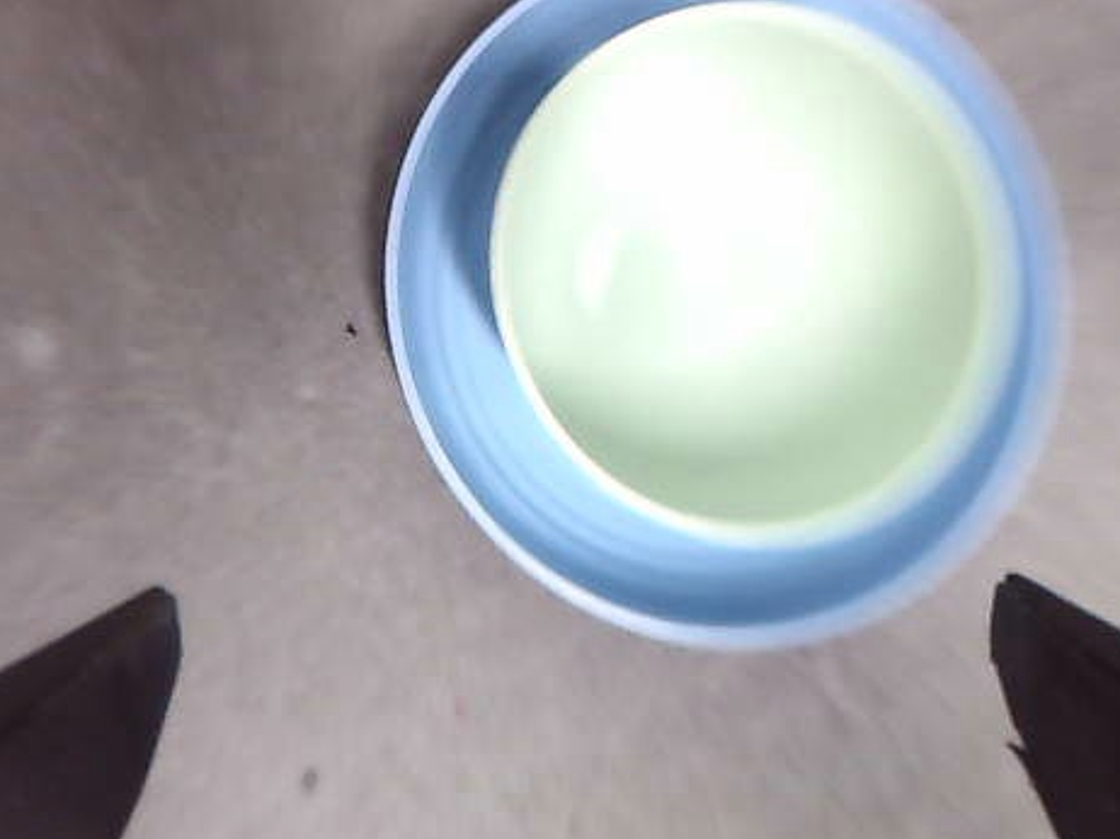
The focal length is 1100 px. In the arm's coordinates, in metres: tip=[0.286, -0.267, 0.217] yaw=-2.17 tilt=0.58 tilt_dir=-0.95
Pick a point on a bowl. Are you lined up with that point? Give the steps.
Bowl: at (747, 563)
Where the gripper would land: (446, 580)
Gap right in the picture ≈ 0.086 m
Gap up in the picture ≈ 0.003 m
Picture right, in the arm's axes = (cos(yaw), sin(yaw)) = (cos(-2.17), sin(-2.17)) = (-0.564, -0.826)
Picture up, in the arm's axes = (-sin(yaw), cos(yaw)) = (0.826, -0.564)
Move = gap right · picture right + gap up · picture up = 0.086 · (-0.564, -0.826) + 0.003 · (0.826, -0.564) = (-0.046, -0.073) m
Goal = tip + move = (0.286, -0.267) + (-0.046, -0.073) = (0.240, -0.340) m
Length of the move = √((-0.046)² + (-0.073)²) = 0.086 m
Lined up (within 0.02 m)? 0.086 ≥ 0.02, so no
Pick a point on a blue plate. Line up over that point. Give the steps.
Blue plate: at (665, 583)
Where the gripper would land: (446, 580)
Gap right in the picture ≈ 0.061 m
Gap up in the picture ≈ -0.002 m
Picture right, in the arm's axes = (cos(yaw), sin(yaw)) = (cos(-2.17), sin(-2.17)) = (-0.564, -0.826)
Picture up, in the arm's axes = (-sin(yaw), cos(yaw)) = (0.826, -0.564)
Move = gap right · picture right + gap up · picture up = 0.061 · (-0.564, -0.826) + (-0.002) · (0.826, -0.564) = (-0.036, -0.049) m
Goal = tip + move = (0.286, -0.267) + (-0.036, -0.049) = (0.250, -0.316) m
Length of the move = √((-0.036)² + (-0.049)²) = 0.061 m
Lined up already (within 0.02 m)? 0.061 ≥ 0.02, so no
